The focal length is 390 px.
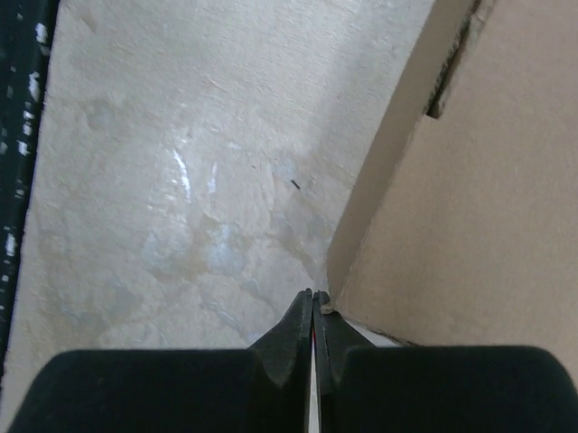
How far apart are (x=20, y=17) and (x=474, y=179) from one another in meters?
0.193

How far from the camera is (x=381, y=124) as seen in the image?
16.1 cm

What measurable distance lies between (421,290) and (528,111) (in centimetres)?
8.5

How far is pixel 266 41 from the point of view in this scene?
0.524 feet

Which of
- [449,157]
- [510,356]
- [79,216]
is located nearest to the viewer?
[510,356]

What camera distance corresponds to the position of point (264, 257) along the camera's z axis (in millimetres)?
175

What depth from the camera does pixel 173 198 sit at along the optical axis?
0.173 m

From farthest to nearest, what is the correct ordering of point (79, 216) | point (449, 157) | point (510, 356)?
1. point (79, 216)
2. point (449, 157)
3. point (510, 356)

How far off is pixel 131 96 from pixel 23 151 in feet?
0.169

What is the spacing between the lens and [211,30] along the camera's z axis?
0.161 m

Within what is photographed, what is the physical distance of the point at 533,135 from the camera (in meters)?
0.152

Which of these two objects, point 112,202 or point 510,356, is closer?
point 510,356

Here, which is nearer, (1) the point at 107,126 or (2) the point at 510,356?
(2) the point at 510,356

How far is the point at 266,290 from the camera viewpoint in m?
0.177

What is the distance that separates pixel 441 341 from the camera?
0.167 meters

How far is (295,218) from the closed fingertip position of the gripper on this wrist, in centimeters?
3.6

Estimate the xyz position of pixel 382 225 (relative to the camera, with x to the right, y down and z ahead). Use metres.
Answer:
(0.040, 0.004, 0.165)

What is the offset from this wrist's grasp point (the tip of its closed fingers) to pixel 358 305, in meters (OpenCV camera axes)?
(0.021, 0.011, 0.023)

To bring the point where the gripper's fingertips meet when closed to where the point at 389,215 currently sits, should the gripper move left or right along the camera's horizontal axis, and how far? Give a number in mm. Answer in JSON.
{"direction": "right", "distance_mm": 33}

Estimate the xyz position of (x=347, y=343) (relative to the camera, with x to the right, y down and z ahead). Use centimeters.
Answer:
(1.4, 3.0, 9.2)

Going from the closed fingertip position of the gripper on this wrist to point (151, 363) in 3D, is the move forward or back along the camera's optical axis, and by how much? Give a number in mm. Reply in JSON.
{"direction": "back", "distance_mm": 112}

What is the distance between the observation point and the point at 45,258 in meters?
0.182

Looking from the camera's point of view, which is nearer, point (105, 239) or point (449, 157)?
point (449, 157)

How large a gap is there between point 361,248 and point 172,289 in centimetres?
8.7

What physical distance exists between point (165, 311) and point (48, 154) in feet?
0.275

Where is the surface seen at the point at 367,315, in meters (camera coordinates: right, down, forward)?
(0.035, 0.044, 0.170)

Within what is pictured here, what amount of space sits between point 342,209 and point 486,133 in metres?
0.066
